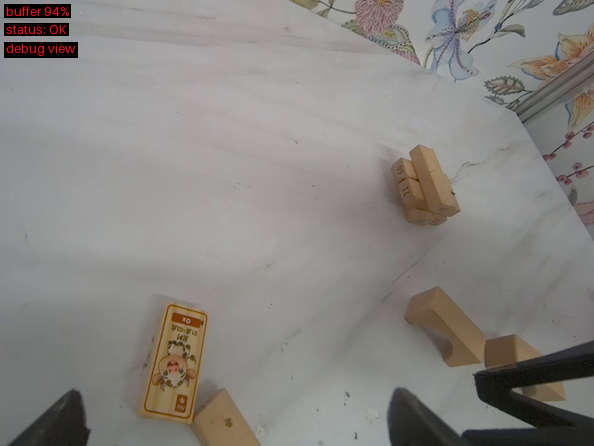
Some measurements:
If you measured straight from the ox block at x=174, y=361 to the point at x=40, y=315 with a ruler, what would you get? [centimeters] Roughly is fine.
roughly 8 cm
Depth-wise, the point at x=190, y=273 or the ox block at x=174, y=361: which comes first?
the ox block at x=174, y=361
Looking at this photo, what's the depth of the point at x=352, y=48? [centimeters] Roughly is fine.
roughly 54 cm
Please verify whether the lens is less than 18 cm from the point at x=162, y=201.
no
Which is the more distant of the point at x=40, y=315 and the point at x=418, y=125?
the point at x=418, y=125
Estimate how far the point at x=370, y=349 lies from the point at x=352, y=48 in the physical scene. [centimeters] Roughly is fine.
roughly 44 cm
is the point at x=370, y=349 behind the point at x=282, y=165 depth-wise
no
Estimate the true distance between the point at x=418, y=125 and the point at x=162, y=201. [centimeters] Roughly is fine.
roughly 43 cm
